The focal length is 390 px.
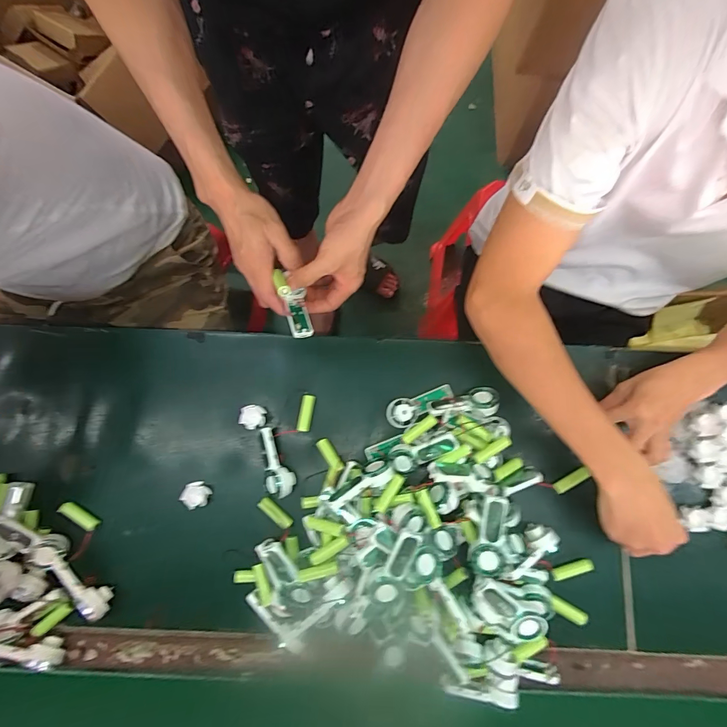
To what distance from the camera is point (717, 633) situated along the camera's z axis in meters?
0.498

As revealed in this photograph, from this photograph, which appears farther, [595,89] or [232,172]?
[232,172]

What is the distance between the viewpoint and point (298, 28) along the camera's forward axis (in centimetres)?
51.2

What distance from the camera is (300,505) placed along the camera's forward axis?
520mm

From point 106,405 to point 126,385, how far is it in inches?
1.43

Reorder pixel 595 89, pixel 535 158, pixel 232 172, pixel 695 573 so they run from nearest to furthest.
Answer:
pixel 595 89
pixel 535 158
pixel 232 172
pixel 695 573

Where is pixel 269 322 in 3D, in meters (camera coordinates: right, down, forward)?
(-0.305, -0.134, 1.253)

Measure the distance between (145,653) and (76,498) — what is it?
0.724 ft

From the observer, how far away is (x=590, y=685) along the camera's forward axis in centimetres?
50.8

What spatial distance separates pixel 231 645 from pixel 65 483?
0.314 m

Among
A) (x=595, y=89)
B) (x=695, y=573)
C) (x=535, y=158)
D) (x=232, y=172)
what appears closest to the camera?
(x=595, y=89)

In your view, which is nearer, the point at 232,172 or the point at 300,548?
the point at 232,172

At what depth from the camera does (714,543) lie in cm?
51.0

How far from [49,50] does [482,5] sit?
4.993 feet

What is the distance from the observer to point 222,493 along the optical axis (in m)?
0.532

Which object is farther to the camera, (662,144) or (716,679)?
(716,679)

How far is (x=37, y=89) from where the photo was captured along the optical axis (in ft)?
1.640

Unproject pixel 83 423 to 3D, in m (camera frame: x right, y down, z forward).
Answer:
(-0.404, 0.087, 0.556)

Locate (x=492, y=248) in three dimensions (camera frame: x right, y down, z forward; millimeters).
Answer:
(149, -133, 447)

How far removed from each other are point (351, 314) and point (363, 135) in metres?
0.764

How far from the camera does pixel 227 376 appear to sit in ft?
1.885

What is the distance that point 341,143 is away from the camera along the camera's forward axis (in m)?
0.684

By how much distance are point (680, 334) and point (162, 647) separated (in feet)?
4.655
